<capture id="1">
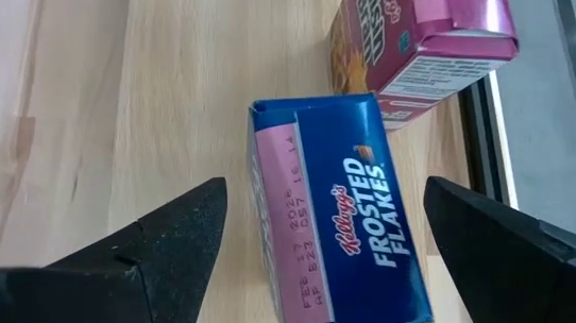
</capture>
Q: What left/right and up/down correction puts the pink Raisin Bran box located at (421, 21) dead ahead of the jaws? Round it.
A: right by 3cm, then up by 5cm
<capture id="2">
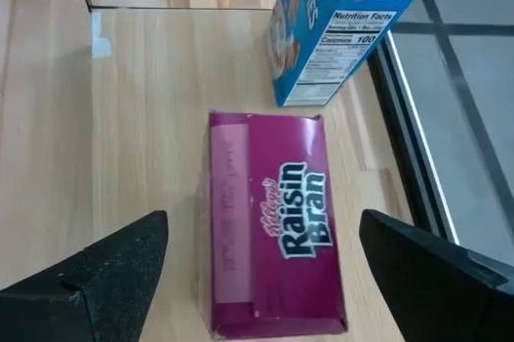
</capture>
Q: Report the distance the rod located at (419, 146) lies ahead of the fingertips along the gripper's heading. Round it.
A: around 20cm
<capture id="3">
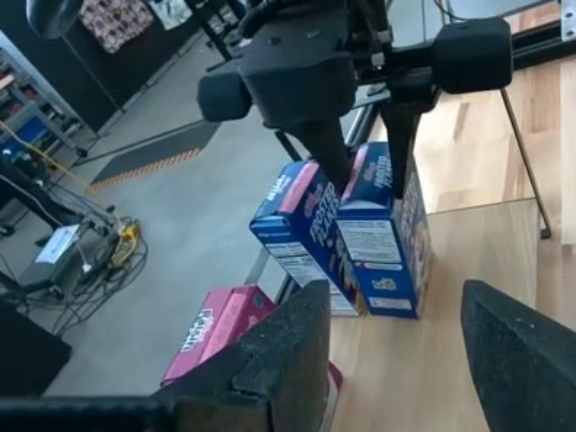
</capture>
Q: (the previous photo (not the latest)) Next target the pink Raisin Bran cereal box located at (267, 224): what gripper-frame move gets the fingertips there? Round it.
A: left by 0cm, then up by 1cm, then back by 1cm
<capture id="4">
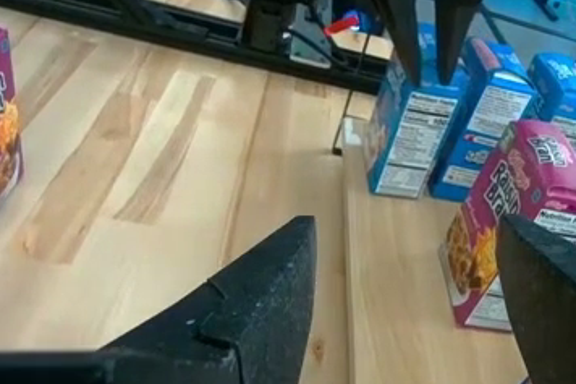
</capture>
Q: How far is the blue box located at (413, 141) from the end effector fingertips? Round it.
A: around 30cm
